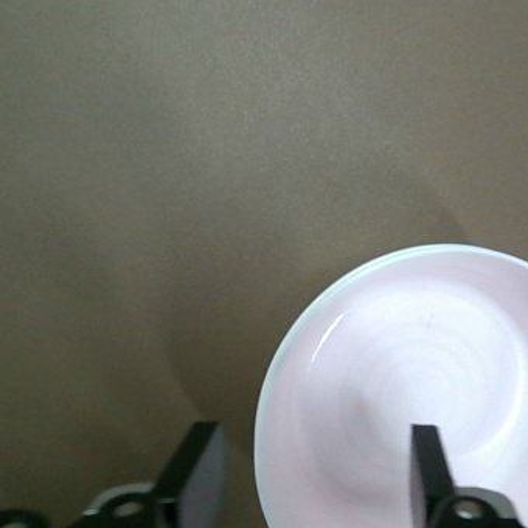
- If the gripper were to line up with the white bowl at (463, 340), would it shift left or right?
Options: right | left
- right
- How much approach distance remains between the fingertips and the white bowl?
Options: 5.7 cm | 8.5 cm
- 5.7 cm
